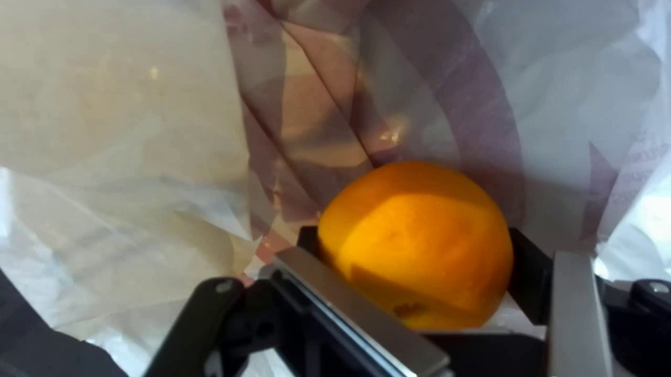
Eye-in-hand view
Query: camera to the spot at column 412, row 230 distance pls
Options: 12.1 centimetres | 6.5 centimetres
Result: 12.1 centimetres
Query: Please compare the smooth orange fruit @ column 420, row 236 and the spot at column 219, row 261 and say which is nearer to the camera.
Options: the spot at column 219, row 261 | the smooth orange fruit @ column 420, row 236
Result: the smooth orange fruit @ column 420, row 236
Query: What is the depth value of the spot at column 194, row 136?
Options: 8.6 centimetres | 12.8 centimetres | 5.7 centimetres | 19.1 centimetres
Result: 12.8 centimetres
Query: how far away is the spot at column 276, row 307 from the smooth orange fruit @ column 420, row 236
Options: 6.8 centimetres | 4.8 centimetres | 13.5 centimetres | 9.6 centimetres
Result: 4.8 centimetres
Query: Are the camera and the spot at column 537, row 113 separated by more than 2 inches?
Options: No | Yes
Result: Yes
